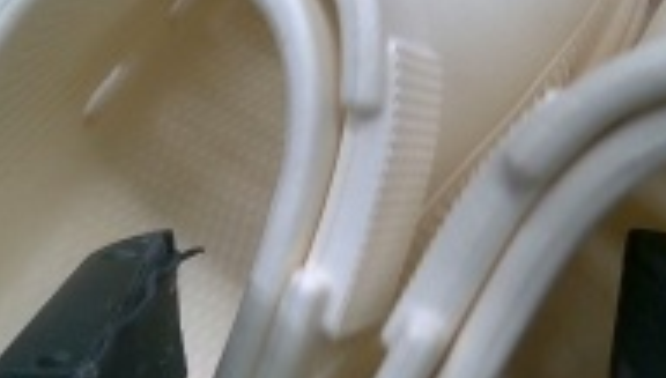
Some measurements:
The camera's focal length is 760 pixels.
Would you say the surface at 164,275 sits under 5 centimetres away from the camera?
No
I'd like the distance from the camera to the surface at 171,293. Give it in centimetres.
9.2 centimetres
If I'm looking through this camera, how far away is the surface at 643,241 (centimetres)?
9.4 centimetres
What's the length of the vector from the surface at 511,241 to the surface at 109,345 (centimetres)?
4.5 centimetres
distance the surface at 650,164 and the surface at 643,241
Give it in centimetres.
1.8 centimetres
